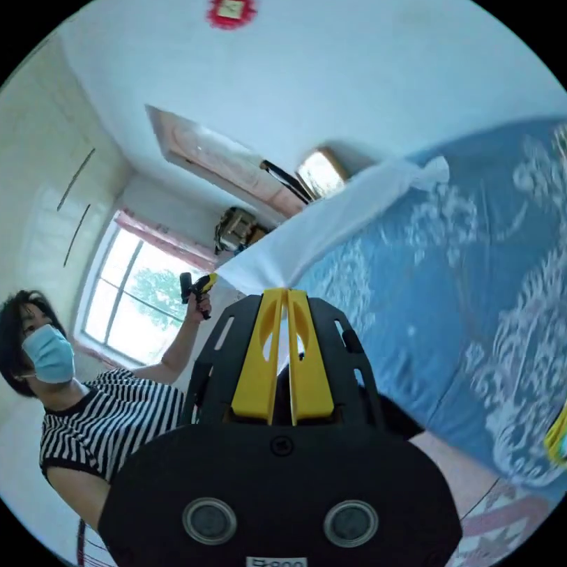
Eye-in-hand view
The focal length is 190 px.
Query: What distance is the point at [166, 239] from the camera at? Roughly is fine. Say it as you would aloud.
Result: three hundred one centimetres
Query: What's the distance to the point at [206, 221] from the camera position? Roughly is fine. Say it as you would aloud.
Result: three hundred twenty-four centimetres
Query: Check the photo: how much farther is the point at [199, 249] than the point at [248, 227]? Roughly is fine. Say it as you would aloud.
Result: fifty-six centimetres
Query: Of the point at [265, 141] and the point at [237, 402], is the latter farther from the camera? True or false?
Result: false
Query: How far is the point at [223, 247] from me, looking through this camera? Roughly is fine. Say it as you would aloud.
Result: two hundred eighty centimetres
